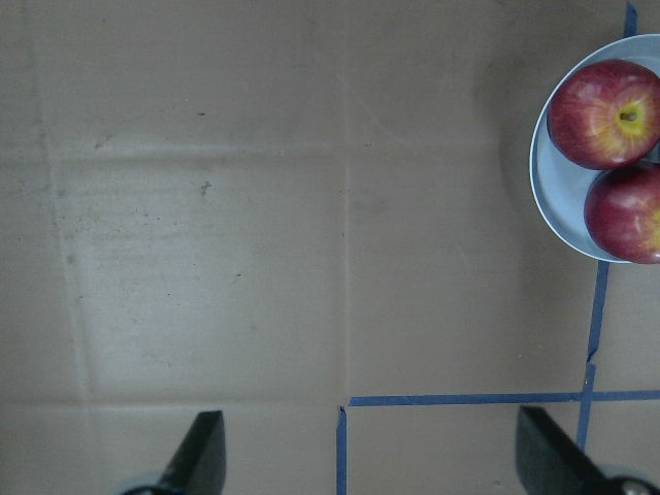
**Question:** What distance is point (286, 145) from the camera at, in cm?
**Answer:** ~40.3 cm

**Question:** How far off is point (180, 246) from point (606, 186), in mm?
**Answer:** ~358 mm

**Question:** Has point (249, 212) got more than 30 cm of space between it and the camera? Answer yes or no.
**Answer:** yes

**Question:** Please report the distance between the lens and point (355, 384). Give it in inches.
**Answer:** ~17.9 in

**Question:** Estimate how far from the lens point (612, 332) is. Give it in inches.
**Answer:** ~17.5 in

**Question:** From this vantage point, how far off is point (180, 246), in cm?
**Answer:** ~42.1 cm

